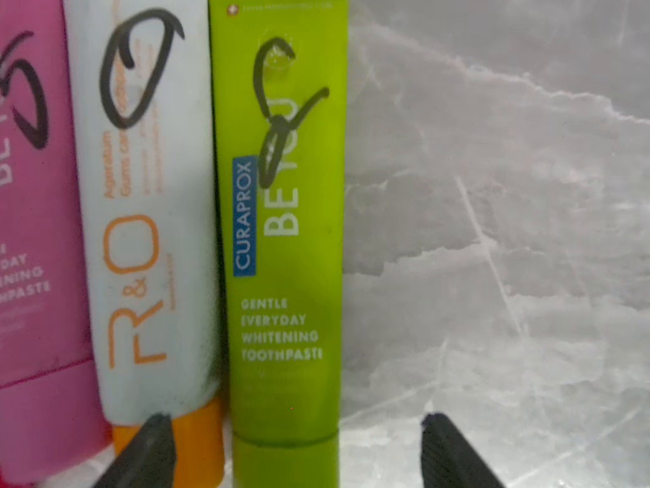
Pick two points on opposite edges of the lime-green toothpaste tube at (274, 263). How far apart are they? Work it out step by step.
Real size ≈ 3.1 cm
Opposite edges: (224, 265), (342, 262)
Size in the image = sqrt((342 - 224)^2 + (265 - 262)^2) = 118 px
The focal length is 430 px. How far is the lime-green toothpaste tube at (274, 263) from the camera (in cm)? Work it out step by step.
Distance = focal length * real size / size in the image = 430 * 3.1 / 118 = 11.3 cm
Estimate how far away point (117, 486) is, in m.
0.07
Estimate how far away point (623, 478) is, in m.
0.13
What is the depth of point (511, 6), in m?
0.14
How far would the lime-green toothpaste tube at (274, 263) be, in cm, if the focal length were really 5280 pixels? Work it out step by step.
Distance = focal length * real size / size in the image = 5280 * 3.1 / 118 = 138.7 cm
